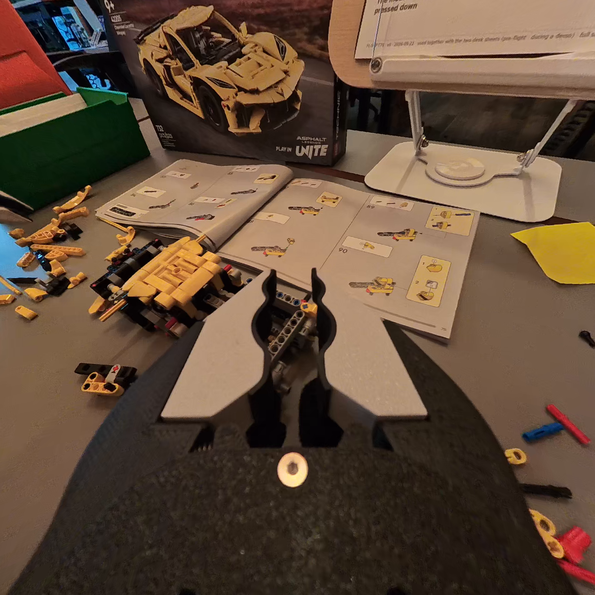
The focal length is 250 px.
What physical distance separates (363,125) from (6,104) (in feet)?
6.167

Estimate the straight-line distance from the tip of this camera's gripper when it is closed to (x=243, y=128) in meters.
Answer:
0.396

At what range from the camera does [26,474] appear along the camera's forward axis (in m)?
0.176

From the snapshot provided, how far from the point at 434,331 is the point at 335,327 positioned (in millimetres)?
153

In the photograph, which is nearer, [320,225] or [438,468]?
[438,468]

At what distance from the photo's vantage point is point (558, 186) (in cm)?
31.6

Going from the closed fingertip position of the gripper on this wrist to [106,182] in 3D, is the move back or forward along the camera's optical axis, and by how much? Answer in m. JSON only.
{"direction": "forward", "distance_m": 0.316}

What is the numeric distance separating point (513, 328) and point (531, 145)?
2291 mm

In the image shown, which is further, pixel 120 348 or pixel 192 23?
pixel 192 23

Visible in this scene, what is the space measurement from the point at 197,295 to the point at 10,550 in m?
0.188

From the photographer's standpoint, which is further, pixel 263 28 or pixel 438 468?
pixel 263 28

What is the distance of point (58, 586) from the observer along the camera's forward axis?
0.037m

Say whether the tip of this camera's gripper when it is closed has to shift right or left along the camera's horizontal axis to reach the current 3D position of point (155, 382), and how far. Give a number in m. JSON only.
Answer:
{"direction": "left", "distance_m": 0.040}

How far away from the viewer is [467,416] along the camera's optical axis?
63 millimetres

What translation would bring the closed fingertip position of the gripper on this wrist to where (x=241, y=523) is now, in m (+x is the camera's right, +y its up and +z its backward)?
(-0.009, -0.054, 0.110)

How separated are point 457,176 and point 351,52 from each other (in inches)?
7.84

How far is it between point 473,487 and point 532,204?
37.5 cm

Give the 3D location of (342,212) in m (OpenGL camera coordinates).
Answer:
(0.059, 0.112, -0.327)

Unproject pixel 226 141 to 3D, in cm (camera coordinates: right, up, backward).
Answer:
(-13.0, 28.5, -45.7)

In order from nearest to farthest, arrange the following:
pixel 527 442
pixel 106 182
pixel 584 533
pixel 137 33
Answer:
pixel 584 533 < pixel 527 442 < pixel 137 33 < pixel 106 182

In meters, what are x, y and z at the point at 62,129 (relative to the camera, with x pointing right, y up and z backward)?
(-0.377, 0.269, -0.400)

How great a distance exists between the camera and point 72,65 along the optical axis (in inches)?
30.87

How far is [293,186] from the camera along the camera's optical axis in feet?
1.222

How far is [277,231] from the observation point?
1.009 ft

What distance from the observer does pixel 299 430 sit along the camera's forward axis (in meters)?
0.176

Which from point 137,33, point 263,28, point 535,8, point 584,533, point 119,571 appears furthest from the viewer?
point 137,33

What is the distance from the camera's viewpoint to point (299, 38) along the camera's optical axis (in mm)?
312
